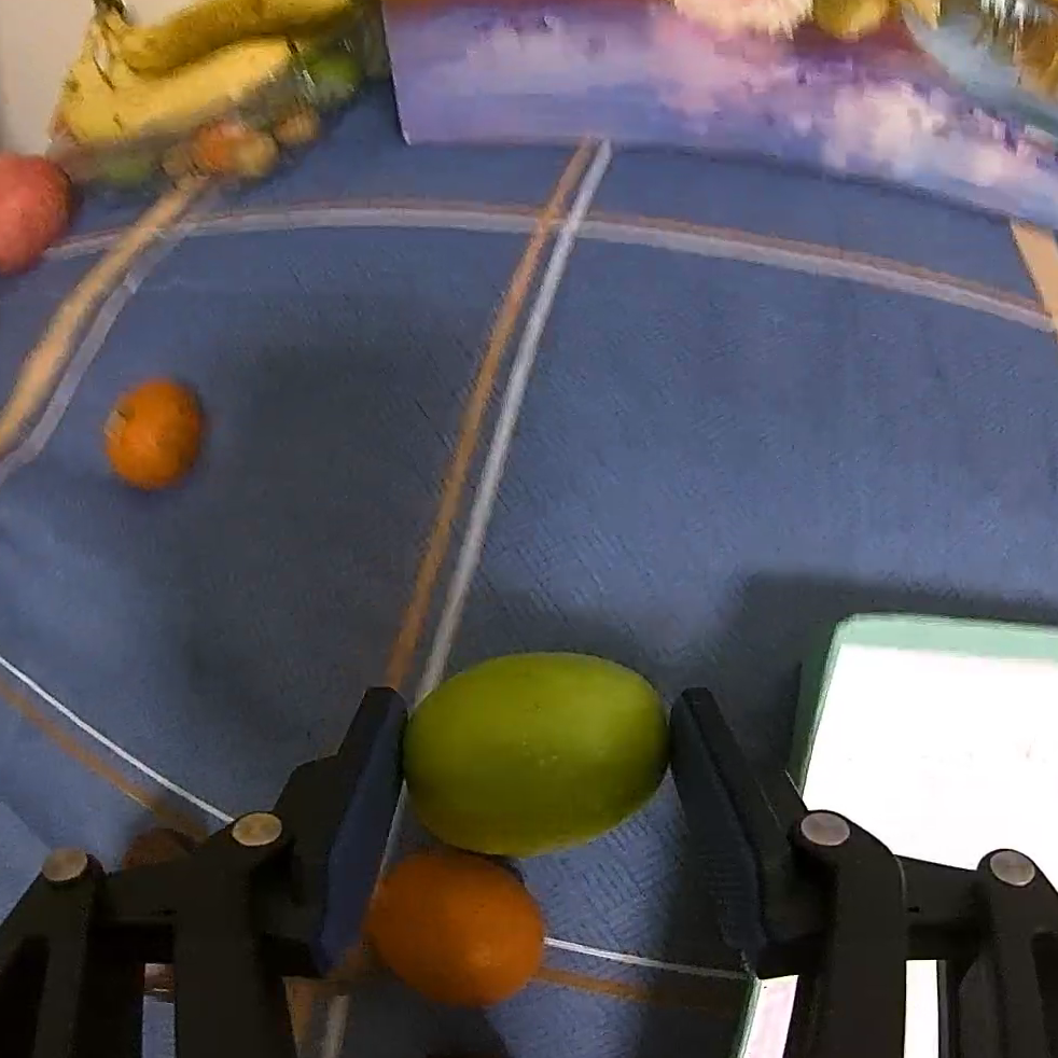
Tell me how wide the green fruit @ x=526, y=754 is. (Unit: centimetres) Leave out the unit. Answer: 5
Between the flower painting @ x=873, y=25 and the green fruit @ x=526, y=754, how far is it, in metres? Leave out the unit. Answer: 0.28
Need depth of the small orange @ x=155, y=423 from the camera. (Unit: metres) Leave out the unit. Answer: 0.18
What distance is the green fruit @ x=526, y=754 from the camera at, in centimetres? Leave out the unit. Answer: 10
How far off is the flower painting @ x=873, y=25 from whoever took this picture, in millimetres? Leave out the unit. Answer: 178
